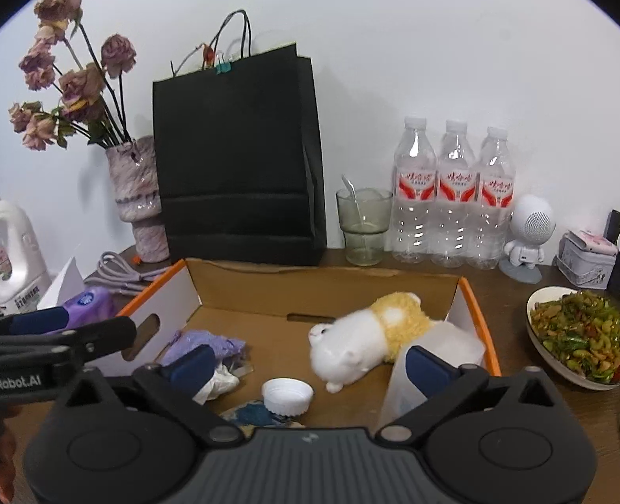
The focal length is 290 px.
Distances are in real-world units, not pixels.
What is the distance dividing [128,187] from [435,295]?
19.84 inches

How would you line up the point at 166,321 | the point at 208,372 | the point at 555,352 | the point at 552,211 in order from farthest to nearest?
the point at 552,211
the point at 166,321
the point at 555,352
the point at 208,372

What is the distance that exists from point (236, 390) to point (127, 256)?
0.484 m

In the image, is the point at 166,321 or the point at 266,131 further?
the point at 266,131

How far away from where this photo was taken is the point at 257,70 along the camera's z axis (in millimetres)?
330

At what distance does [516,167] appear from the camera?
37.9 cm

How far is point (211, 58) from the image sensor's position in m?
0.369

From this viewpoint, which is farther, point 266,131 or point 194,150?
point 194,150

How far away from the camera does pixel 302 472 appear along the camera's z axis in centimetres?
4.2

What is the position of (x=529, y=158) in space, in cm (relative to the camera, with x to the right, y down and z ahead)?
(35.6, -16.3, 36.4)

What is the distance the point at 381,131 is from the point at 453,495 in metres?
0.464

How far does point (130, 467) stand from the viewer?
0.036 m

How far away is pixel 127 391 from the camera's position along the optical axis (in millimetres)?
69

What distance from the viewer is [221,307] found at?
1.201 feet

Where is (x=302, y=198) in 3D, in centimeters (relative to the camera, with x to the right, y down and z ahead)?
(-1.0, -7.1, 38.1)

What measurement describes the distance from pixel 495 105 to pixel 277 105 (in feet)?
1.082

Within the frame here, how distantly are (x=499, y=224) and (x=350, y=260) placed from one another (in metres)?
0.248

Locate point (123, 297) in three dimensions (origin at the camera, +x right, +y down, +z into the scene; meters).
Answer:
(-0.304, 0.067, 0.402)

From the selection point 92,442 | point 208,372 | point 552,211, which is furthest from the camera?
point 552,211

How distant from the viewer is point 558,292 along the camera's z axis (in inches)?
11.37

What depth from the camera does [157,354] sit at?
284 millimetres

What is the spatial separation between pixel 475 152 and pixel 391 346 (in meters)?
0.338

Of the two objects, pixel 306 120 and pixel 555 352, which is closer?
pixel 555 352
